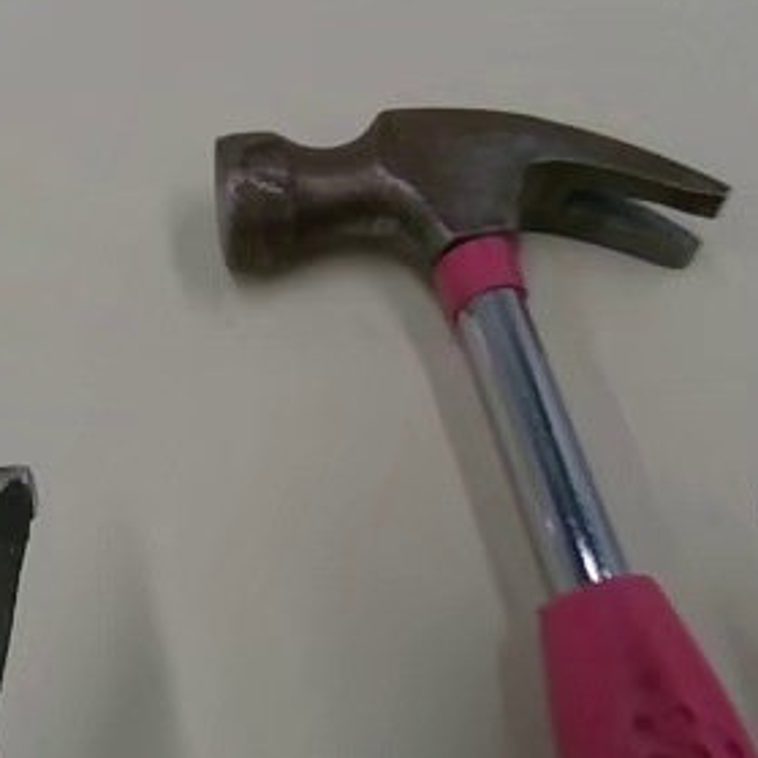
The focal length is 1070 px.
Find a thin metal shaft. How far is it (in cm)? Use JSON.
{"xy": [574, 539], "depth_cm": 13.4}
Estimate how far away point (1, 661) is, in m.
0.092
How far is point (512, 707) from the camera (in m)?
0.129
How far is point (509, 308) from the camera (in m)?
0.149
